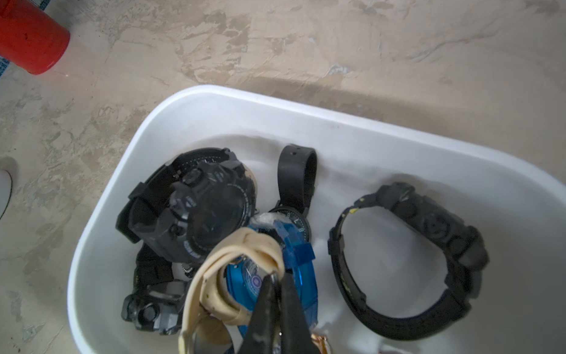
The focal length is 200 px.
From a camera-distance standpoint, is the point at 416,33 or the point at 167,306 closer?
the point at 167,306

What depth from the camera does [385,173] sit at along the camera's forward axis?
0.134 metres

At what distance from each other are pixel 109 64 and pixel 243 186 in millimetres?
322

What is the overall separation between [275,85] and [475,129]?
0.566 ft

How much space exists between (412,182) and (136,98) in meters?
0.310

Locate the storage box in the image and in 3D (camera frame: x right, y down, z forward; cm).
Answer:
(272, 101), at (-0.7, -4.4, 12.6)

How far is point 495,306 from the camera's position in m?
0.115

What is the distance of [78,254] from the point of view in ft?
0.422

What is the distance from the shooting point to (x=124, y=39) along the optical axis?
0.293m

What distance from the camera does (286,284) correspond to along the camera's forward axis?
8.7cm

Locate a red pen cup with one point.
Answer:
(22,35)

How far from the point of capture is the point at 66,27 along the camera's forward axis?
13.51 inches

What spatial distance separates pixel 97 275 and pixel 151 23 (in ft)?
1.043

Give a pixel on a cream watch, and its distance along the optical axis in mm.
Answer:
[241, 246], 99 mm

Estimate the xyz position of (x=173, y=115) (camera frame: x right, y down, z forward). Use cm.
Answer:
(-8.3, -4.4, 15.2)

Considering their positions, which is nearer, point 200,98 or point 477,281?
point 477,281

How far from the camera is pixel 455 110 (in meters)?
0.167

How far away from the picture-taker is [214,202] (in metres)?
0.109

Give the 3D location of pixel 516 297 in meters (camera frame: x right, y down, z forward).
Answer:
(0.115, 0.055, 0.105)

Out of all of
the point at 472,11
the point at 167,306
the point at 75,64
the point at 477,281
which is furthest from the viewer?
the point at 75,64
